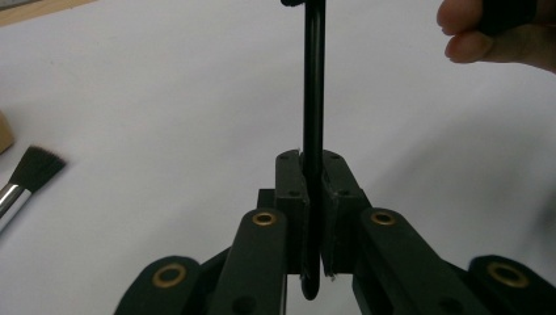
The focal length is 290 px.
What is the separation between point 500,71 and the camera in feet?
0.923

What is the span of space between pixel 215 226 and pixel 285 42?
212mm

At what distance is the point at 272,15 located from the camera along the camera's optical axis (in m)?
0.337

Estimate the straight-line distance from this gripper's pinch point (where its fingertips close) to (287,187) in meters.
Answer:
0.034

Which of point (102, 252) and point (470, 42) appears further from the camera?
point (102, 252)

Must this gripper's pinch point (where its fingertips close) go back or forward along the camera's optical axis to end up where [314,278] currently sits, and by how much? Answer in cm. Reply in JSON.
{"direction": "back", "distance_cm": 2.6}

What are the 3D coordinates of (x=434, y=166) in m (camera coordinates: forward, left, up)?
(0.210, -0.116, -0.007)

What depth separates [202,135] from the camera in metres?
0.222

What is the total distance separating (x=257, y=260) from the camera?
0.057m

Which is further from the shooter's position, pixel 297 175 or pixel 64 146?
pixel 64 146

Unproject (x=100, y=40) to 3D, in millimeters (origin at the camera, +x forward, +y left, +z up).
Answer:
(298, 188, 123)

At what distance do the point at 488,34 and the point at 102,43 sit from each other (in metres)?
0.330

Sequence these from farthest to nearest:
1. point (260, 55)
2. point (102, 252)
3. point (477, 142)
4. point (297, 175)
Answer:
point (260, 55)
point (477, 142)
point (102, 252)
point (297, 175)

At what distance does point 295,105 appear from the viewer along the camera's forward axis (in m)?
0.245

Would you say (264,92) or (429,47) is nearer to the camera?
(264,92)

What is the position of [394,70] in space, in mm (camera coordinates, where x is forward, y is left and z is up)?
(279, -113, 85)

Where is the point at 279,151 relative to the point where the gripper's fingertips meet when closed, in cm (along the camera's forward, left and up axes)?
(10.1, 0.9, 1.2)

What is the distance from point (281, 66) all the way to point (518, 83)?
0.748ft

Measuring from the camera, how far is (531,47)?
0.141 m

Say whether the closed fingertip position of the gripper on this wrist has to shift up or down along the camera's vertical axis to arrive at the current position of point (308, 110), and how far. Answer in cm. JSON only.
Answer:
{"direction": "up", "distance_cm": 2.1}

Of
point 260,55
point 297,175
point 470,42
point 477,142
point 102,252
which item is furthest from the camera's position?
point 260,55

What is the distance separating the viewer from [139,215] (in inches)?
7.08

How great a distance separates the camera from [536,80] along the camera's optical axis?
0.274 m

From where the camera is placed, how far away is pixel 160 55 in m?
0.284

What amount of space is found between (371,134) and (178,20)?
0.832ft

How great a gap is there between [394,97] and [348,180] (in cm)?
19.9

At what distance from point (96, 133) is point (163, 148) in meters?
0.058
